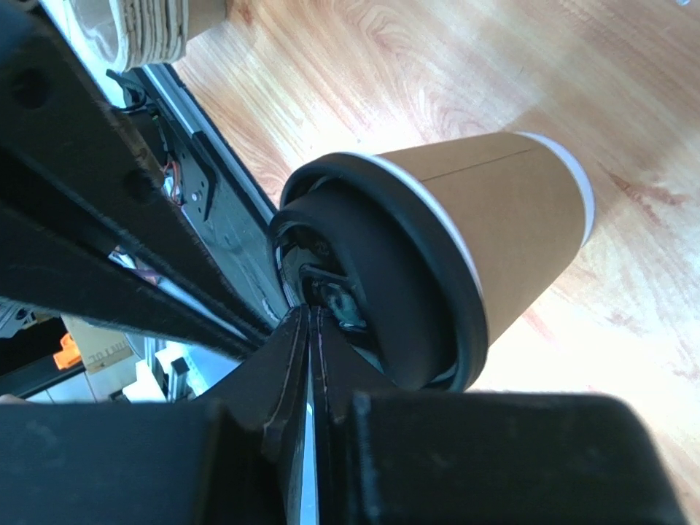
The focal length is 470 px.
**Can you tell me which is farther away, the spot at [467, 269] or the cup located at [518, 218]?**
The cup located at [518, 218], I'd say.

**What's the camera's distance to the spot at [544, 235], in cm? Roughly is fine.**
Looks like 15 centimeters.

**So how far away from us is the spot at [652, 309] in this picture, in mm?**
Looks like 186 millimeters.

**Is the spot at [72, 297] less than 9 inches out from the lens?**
yep

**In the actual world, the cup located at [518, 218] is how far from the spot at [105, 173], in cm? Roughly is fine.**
Best guess: 11 centimeters.

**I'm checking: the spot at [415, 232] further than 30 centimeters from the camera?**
nope

